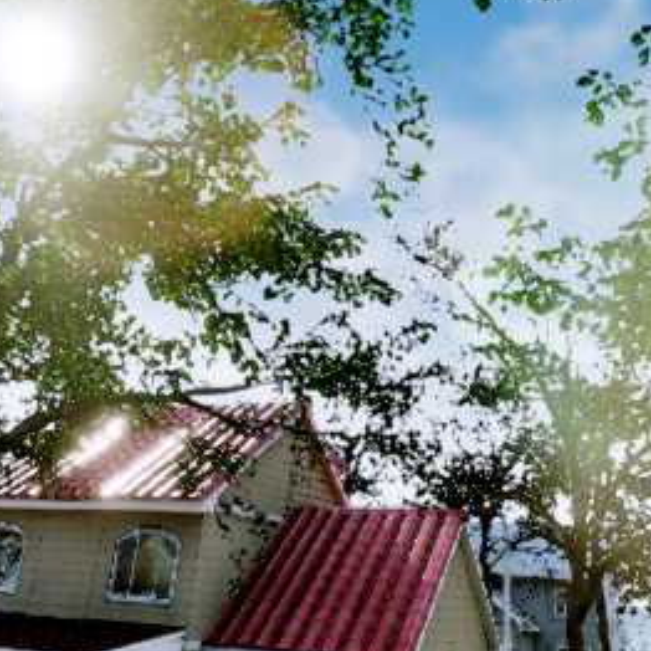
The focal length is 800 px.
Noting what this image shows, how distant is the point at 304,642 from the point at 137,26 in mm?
14461

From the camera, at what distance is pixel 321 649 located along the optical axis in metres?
19.0

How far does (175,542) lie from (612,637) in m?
41.6

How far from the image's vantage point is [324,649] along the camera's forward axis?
19.0m

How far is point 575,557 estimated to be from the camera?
22.1 m

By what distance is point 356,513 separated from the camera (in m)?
23.1

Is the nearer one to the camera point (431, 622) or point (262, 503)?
point (431, 622)

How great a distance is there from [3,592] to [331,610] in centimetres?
900

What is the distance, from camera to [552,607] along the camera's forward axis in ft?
168

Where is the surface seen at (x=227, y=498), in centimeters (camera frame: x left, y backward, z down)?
(241, -2174, 416)

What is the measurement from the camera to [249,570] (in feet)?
73.0

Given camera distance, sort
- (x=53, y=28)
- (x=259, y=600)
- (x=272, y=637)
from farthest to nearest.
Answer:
(x=259, y=600), (x=272, y=637), (x=53, y=28)

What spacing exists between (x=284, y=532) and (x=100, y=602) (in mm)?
4888

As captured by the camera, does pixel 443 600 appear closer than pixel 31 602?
Yes

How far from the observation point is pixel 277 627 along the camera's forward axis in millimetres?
20143

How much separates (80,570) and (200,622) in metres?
3.64

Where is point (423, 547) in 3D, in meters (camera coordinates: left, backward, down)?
(-2.55, -21.07, 5.31)

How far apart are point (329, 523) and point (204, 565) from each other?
12.4 feet

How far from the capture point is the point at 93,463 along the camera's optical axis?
2407 cm

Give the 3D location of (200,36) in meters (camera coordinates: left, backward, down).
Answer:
(1.64, -10.07, -3.84)

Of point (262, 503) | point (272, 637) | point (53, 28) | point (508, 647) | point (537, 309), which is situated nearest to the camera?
point (537, 309)

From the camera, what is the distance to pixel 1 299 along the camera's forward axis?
14.9 meters

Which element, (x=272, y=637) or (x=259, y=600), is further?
(x=259, y=600)
